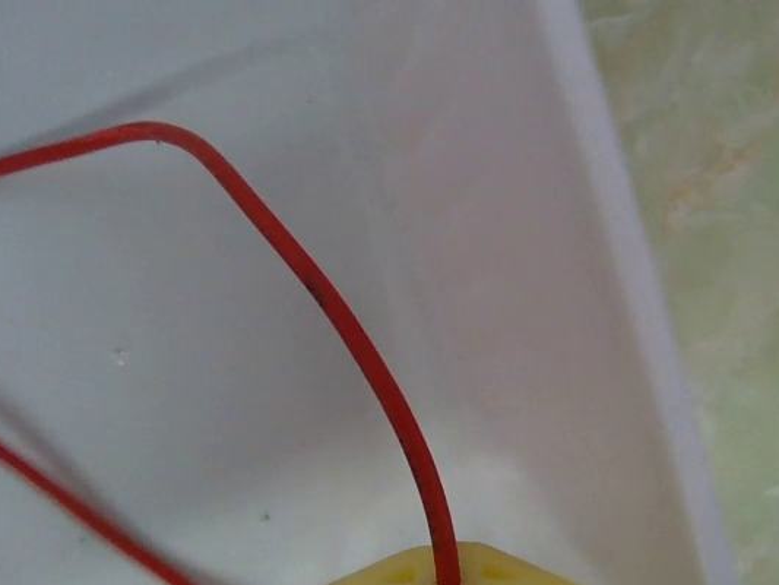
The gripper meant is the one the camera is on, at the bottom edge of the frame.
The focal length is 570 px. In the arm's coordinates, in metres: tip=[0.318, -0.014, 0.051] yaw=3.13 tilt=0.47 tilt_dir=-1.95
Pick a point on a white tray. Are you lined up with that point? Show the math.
White tray: pixel (428, 139)
Going straight down, the gripper lands at: (417, 511)
Error right in the image ≈ 0.004 m
Error up in the image ≈ 0.085 m
Image right, in the arm's axes = (cos(yaw), sin(yaw)) = (cos(3.13), sin(3.13)) = (-1.000, 0.012)
Image up, in the arm's axes = (-sin(yaw), cos(yaw)) = (-0.012, -1.000)
Move = error right · image right + error up · image up = 0.004 · (-1.000, 0.012) + 0.085 · (-0.012, -1.000) = (-0.005, -0.085) m
New position = tip + move = (0.318, -0.014) + (-0.005, -0.085) = (0.313, -0.099) m
Length of the move = √((-0.005)² + (-0.085)²) = 0.085 m
Lined up (within 0.02 m)? 0.085 ≥ 0.02, so no
